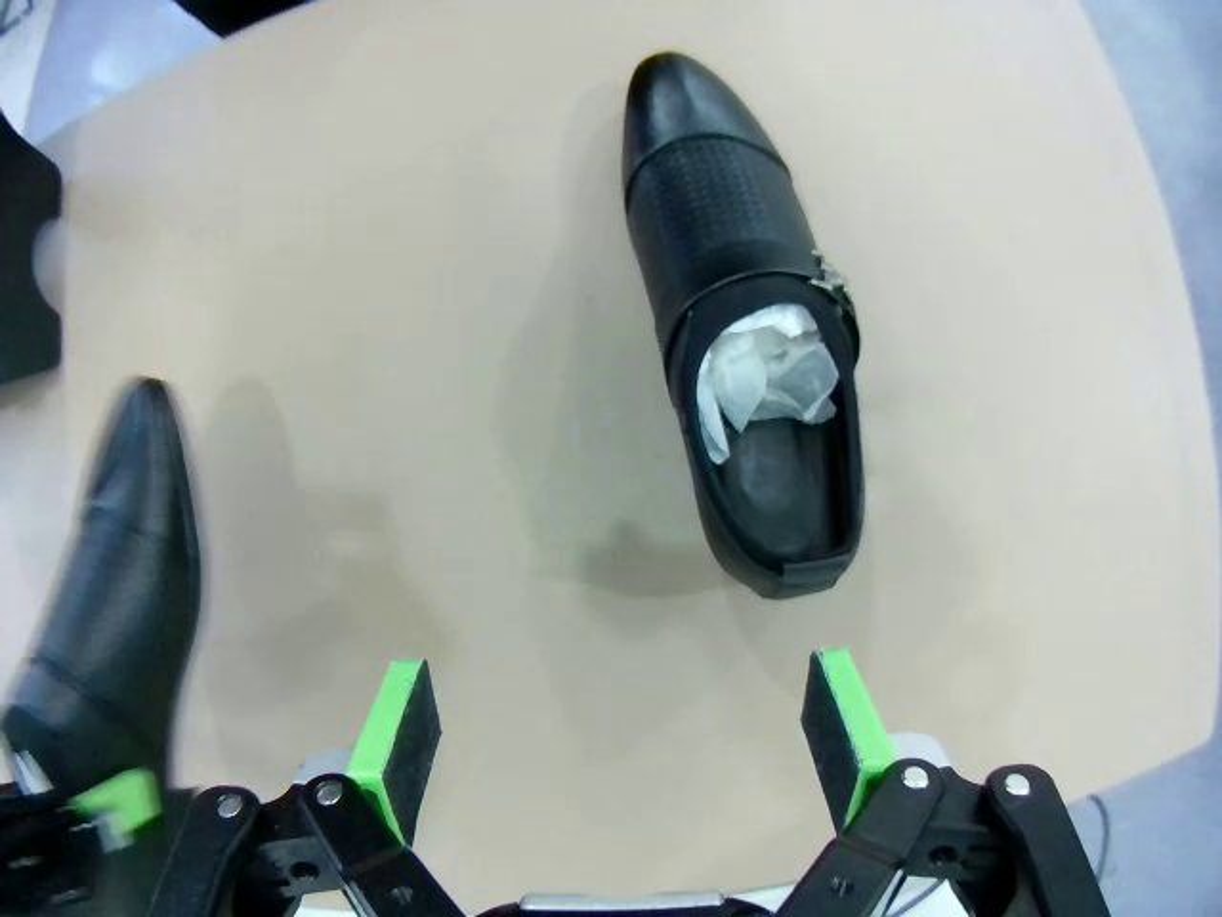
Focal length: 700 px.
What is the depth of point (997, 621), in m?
0.334
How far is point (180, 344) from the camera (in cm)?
36.6
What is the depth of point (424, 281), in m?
0.354
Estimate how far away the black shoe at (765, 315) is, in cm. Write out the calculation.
Real size: about 7.8 cm
Edge pixels: (659, 342), (846, 295)
Apparent size = sqrt((846 - 659)^2 + (342 - 295)^2) = 193 px
Depth = focal length * real size / apparent size = 700 * 7.8 / 193 = 28.3 cm
